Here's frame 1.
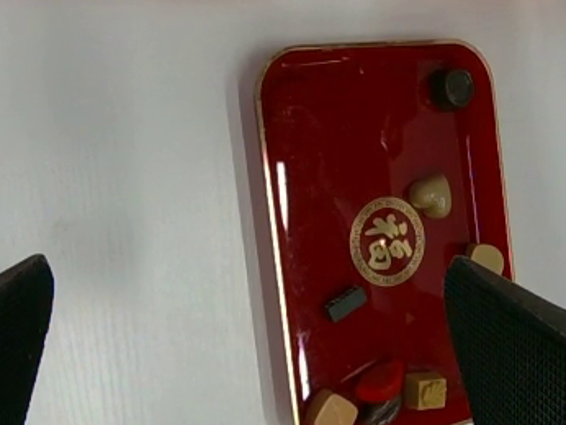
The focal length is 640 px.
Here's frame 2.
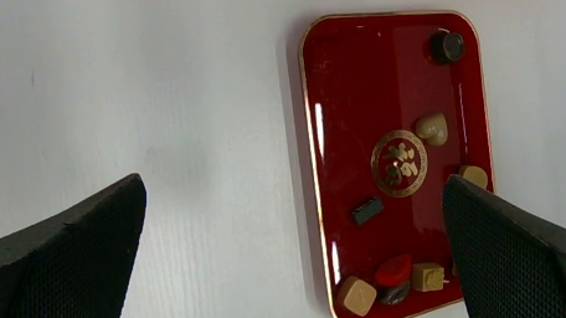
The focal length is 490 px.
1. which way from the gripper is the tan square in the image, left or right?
Right
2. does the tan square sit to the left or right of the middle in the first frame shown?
Right
